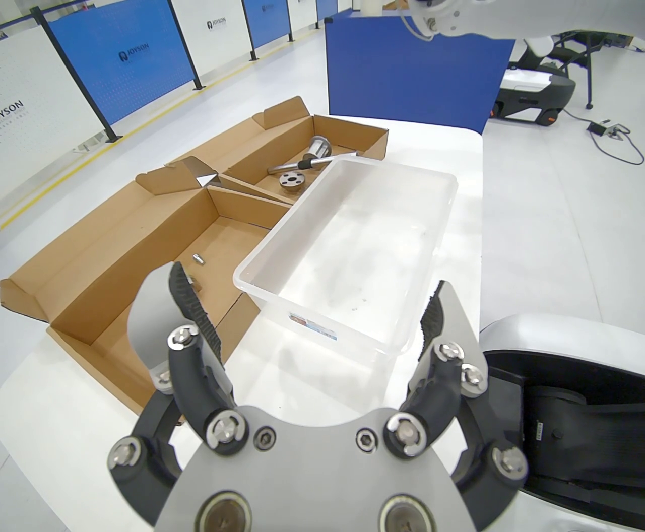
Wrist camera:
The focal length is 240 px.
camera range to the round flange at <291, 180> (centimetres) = 52
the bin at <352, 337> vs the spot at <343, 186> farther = spot at <343, 186>
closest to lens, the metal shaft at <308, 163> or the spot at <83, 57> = metal shaft at <308, 163>
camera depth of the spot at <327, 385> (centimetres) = 28
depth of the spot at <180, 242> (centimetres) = 42
